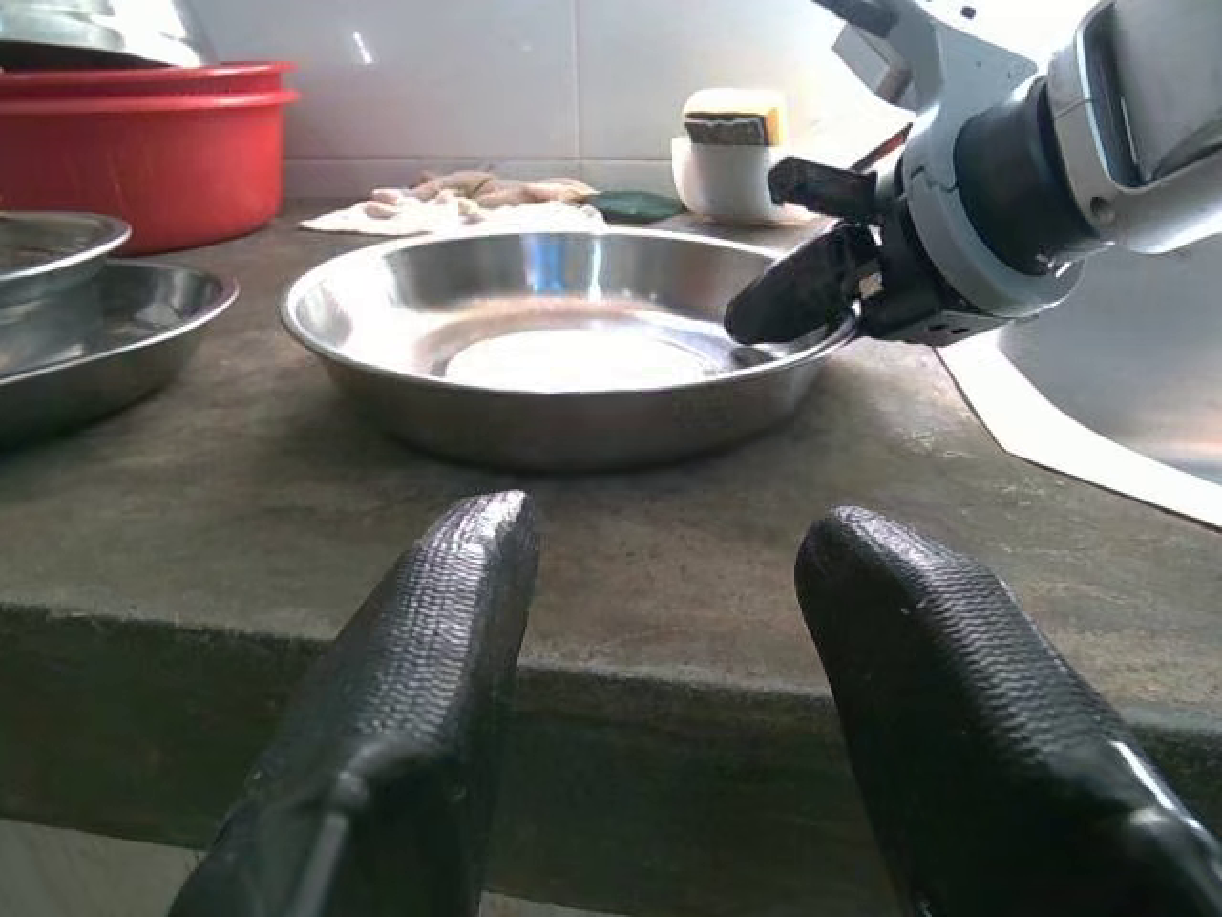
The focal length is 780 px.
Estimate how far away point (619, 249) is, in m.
0.334
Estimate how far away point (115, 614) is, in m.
0.163
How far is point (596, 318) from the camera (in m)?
0.330
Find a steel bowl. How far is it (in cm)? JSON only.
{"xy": [541, 352], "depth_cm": 30.2}
